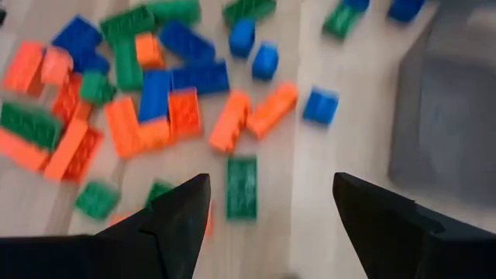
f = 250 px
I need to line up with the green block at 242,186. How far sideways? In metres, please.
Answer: left by 0.017 metres
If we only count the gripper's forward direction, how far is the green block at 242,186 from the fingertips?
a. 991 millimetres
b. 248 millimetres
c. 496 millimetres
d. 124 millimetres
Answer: d
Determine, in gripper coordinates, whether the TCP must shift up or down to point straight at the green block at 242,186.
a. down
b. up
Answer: a
